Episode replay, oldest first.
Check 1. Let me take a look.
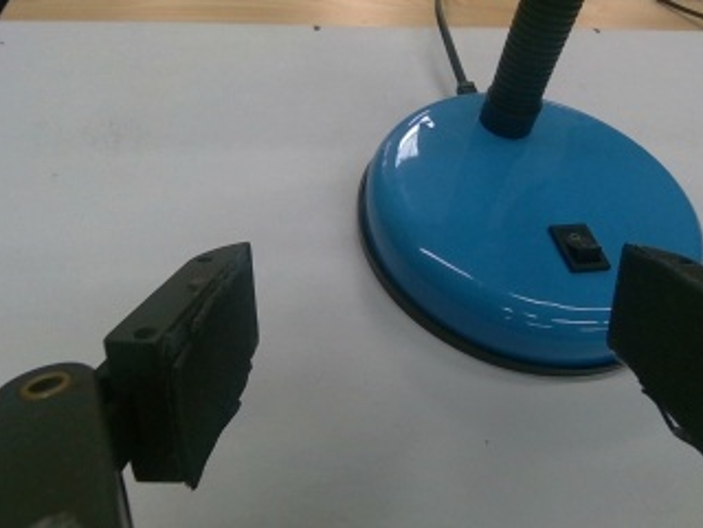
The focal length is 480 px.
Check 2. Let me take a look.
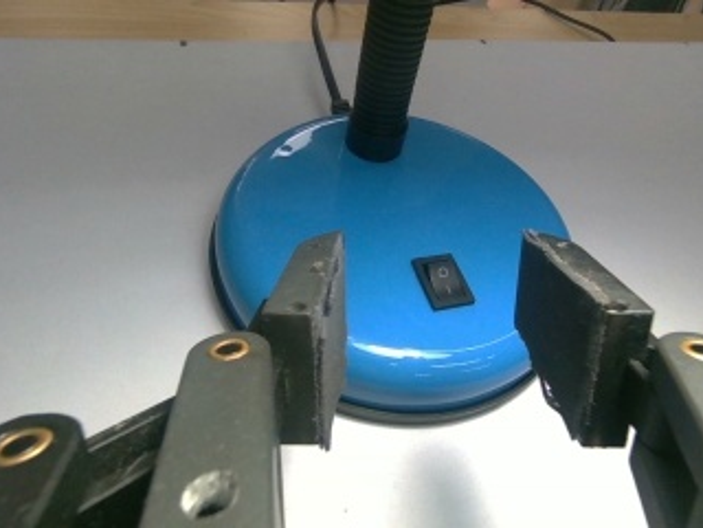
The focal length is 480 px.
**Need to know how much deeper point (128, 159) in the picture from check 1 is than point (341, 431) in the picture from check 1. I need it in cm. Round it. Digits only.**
7

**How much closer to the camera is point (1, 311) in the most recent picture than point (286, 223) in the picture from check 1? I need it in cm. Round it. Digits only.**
4

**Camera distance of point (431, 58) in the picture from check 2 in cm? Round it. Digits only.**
31

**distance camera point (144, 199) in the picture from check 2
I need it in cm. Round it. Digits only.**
20

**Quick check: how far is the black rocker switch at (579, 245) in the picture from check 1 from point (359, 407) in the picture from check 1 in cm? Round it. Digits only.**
9

